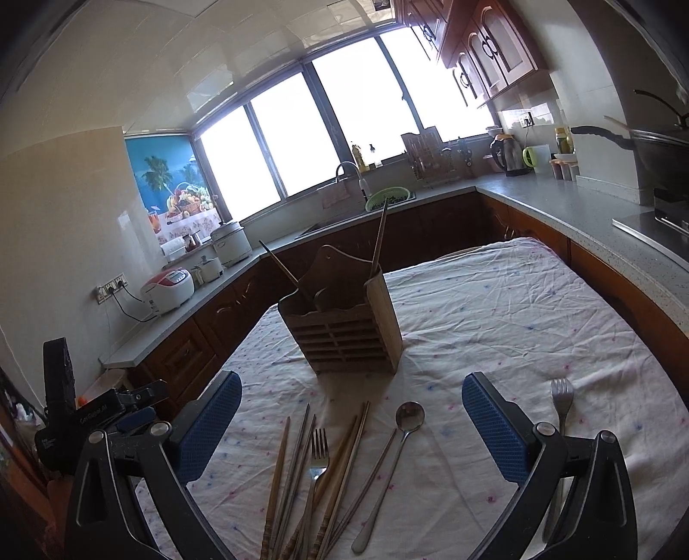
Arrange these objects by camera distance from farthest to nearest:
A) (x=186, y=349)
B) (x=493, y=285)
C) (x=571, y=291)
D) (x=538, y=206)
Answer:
(x=186, y=349), (x=538, y=206), (x=493, y=285), (x=571, y=291)

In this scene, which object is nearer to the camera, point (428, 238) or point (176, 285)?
point (176, 285)

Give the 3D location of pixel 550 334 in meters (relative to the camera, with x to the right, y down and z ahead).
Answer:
(0.277, 0.053, 0.287)

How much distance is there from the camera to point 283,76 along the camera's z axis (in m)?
1.686

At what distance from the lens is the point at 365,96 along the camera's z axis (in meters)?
1.722

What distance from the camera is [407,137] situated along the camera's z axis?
1578 millimetres

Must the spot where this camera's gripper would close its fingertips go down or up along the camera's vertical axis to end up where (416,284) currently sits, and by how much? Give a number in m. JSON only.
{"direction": "up", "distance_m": 0.062}

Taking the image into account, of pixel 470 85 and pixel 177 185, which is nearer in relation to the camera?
pixel 470 85

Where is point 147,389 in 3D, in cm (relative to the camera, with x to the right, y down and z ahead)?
(-18.3, 8.4, 17.7)

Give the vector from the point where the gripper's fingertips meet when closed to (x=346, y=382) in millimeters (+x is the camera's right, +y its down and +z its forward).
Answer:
(-7, 93, 252)

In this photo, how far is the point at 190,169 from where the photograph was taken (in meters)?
2.023

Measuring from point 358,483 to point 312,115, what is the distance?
7.960 feet

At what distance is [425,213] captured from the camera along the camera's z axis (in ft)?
4.510

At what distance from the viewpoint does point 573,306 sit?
0.303m

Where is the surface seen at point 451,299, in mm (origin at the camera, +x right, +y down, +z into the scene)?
(190, 7, 472)

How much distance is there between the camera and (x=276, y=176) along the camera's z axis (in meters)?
2.176

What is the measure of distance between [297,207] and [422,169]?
3.485 feet

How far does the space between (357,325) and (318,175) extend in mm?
2108

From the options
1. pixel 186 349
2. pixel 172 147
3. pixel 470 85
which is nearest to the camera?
pixel 186 349

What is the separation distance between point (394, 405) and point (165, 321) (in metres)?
1.254

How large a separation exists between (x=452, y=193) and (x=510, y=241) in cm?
83.8

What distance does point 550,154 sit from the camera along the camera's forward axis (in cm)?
87.6

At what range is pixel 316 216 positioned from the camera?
6.842 feet

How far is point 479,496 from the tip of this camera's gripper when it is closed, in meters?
0.184

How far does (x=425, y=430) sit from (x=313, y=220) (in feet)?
6.689

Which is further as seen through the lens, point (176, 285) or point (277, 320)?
point (176, 285)

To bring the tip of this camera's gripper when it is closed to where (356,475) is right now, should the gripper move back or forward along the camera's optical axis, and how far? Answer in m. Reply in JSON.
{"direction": "forward", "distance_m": 0.106}
